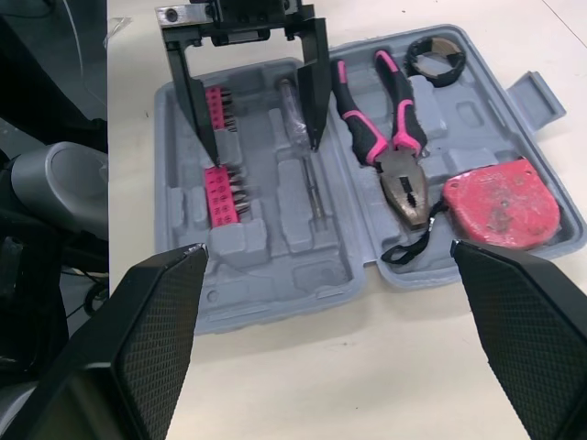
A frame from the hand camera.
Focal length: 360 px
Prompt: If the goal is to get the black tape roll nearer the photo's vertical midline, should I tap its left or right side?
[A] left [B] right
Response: [B]

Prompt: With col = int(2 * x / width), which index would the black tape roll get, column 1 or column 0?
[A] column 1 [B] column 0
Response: [A]

